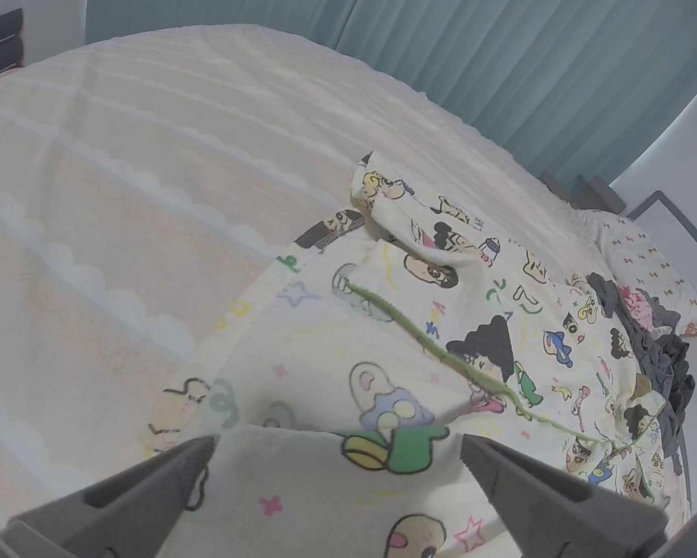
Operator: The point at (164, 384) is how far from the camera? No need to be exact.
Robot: About 9 centimetres.
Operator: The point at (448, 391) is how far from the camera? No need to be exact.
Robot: About 14 centimetres.
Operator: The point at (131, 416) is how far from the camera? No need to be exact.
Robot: About 8 centimetres.
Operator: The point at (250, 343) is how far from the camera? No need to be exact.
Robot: About 12 centimetres.
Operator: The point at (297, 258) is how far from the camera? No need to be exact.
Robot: About 16 centimetres.
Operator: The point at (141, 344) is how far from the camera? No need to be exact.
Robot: About 10 centimetres.
